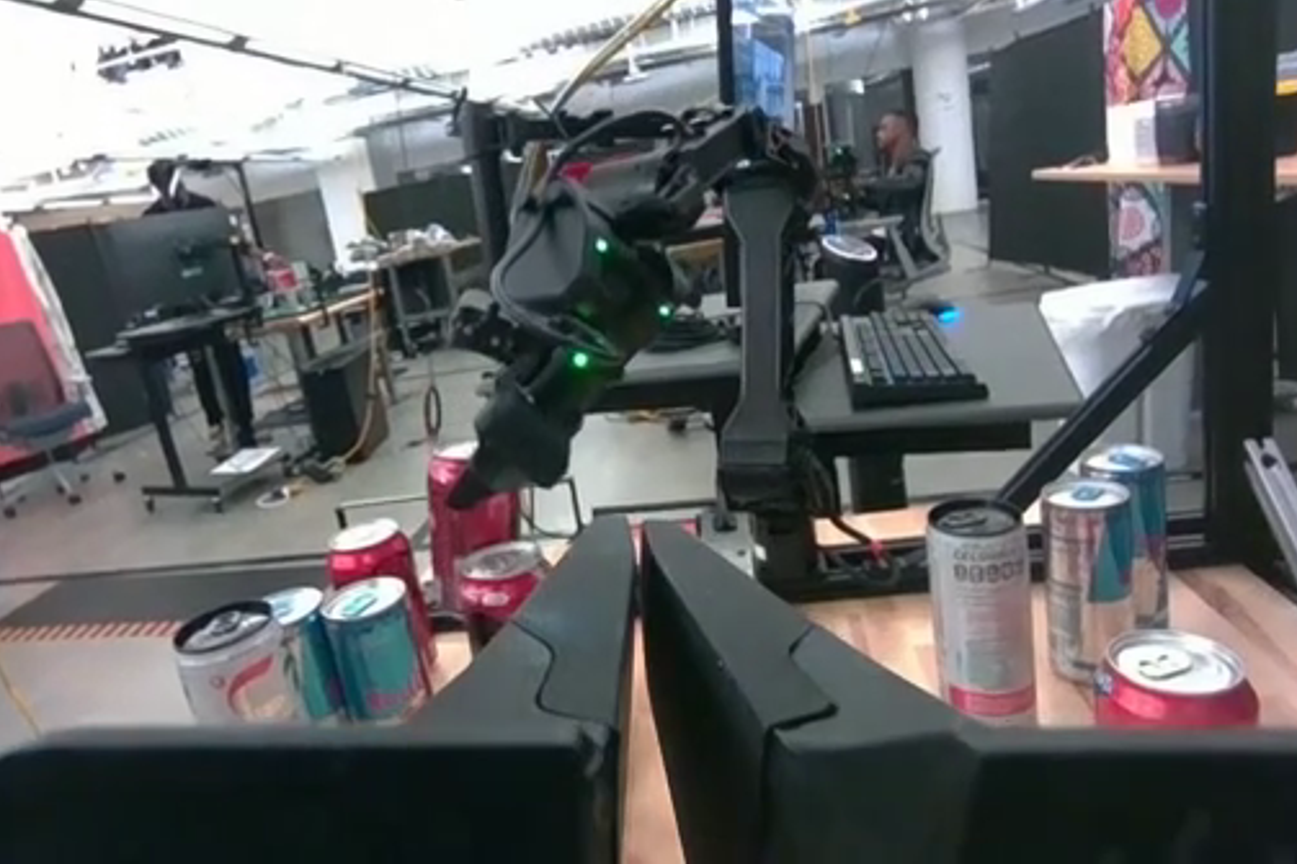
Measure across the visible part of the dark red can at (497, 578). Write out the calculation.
Physical size ≈ 6.5 cm
Opposite edges: (463, 612), (533, 543)
Size in pixels = √((533 − 463)² + (612 − 543)²) = 98 px
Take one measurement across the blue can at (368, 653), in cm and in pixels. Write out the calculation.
Physical size ≈ 4.8 cm
Opposite edges: (336, 661), (416, 642)
Size in pixels = √((416 − 336)² + (661 − 642)²) = 82 px
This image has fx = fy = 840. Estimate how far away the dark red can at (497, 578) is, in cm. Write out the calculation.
Depth = focal length × physical size / size in pixels = 840 × 6.5 / 98 = 55.7 cm
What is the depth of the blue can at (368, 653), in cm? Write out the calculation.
Depth = focal length × physical size / size in pixels = 840 × 4.8 / 82 = 49.2 cm
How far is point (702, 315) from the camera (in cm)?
125.9
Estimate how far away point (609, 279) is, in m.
0.492
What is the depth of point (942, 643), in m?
0.531
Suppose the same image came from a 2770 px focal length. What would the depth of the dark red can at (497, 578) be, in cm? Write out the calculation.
Depth = focal length × physical size / size in pixels = 2770 × 6.5 / 98 = 183.7 cm
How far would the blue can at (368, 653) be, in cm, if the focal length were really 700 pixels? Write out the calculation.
Depth = focal length × physical size / size in pixels = 700 × 4.8 / 82 = 41.0 cm
